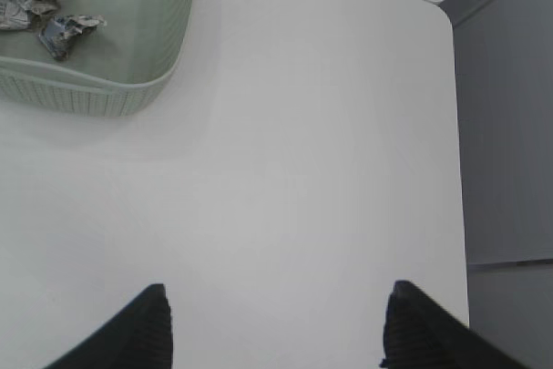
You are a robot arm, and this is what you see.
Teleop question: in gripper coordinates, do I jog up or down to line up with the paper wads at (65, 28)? up
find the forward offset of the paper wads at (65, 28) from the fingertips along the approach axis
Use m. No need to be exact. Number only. 0.26
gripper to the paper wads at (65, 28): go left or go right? left
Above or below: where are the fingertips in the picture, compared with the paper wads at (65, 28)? below
